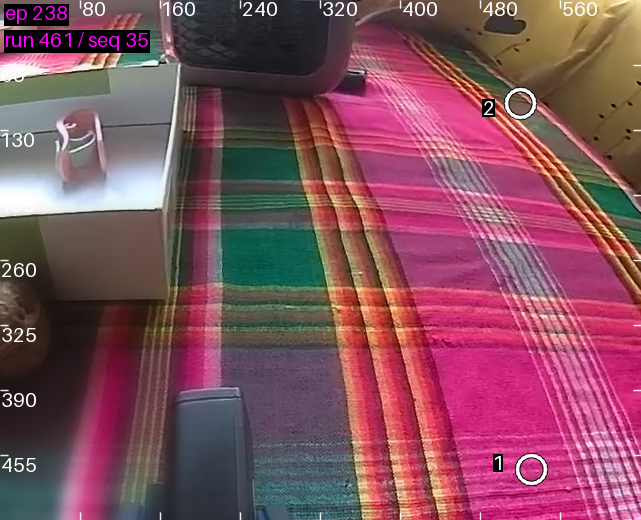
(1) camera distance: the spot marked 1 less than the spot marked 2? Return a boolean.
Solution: True
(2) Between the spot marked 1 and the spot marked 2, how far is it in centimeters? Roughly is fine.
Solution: 35
